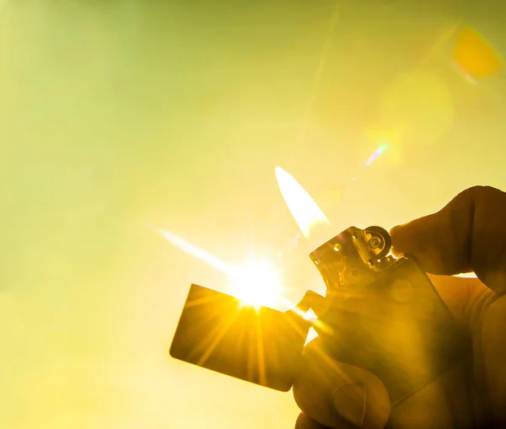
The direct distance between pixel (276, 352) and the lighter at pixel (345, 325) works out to 20 millimeters.
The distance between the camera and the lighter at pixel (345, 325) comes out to 125 millimeters.
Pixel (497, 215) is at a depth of 127 millimeters.
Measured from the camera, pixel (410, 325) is 123 millimeters away.
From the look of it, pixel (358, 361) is 123 millimeters from the camera.
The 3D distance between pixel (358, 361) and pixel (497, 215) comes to 55 millimeters.
